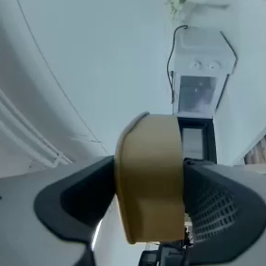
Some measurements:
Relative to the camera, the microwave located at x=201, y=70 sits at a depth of 56.2 cm.
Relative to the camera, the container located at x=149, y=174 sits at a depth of 11.5 cm.
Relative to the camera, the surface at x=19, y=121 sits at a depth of 185.0 cm.
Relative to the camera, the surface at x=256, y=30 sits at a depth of 28.6 cm.
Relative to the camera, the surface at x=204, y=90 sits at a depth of 72.8 cm.
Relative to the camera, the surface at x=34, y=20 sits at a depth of 85.9 cm.
